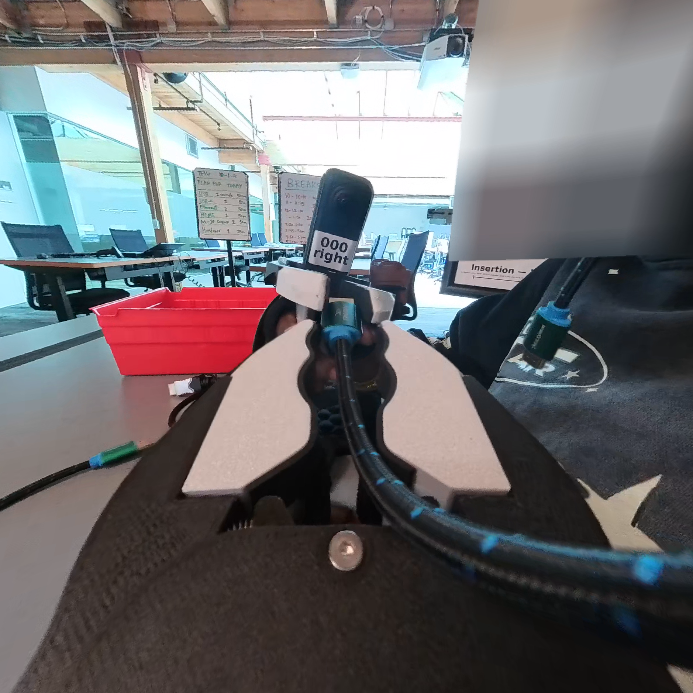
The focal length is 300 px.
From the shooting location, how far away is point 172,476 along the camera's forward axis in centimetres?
6.5

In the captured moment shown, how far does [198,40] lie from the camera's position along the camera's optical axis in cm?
340.4

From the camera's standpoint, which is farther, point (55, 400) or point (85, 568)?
point (55, 400)

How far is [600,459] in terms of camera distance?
149mm

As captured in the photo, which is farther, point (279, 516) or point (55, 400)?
point (55, 400)

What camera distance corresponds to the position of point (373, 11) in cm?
328.3

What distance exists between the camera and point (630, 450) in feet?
0.465

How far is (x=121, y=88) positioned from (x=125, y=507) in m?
7.364

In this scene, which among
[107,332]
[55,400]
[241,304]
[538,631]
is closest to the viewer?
[538,631]

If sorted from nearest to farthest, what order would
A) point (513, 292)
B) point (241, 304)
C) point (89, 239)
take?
point (513, 292) → point (241, 304) → point (89, 239)

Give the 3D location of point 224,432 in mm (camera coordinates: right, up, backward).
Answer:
(-31, -22, -75)

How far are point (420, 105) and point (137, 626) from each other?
6.240 meters

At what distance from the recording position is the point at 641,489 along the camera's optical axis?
5.11 inches

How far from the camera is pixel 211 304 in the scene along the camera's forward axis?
599 mm

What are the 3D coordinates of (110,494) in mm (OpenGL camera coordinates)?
(-185, -116, -234)

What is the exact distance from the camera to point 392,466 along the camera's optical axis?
7.0cm

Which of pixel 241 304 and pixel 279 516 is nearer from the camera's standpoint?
pixel 279 516

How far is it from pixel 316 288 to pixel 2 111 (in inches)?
261.78

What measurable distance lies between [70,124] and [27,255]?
3475mm

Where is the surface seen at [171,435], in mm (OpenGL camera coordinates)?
(-44, -22, -75)

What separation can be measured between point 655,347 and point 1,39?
260.62 inches

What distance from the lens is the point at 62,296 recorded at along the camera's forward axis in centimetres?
211.4

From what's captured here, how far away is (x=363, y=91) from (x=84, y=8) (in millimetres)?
3472
